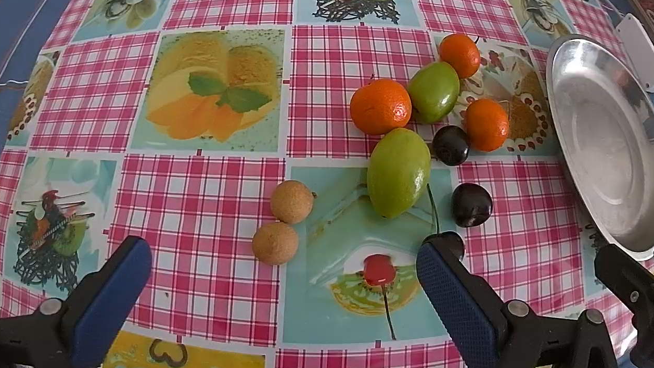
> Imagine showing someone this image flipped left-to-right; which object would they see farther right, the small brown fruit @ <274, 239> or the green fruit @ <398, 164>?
the small brown fruit
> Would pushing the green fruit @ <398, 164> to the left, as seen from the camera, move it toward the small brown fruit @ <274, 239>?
yes
